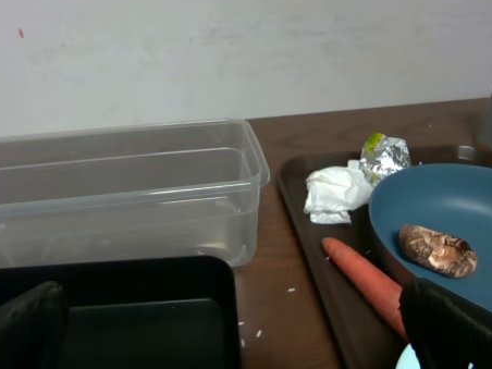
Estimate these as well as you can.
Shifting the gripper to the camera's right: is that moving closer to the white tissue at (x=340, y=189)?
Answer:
yes
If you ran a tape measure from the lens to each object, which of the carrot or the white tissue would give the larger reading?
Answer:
the white tissue
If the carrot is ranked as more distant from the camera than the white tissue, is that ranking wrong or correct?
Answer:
wrong
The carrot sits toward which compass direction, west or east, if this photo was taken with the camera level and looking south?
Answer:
west
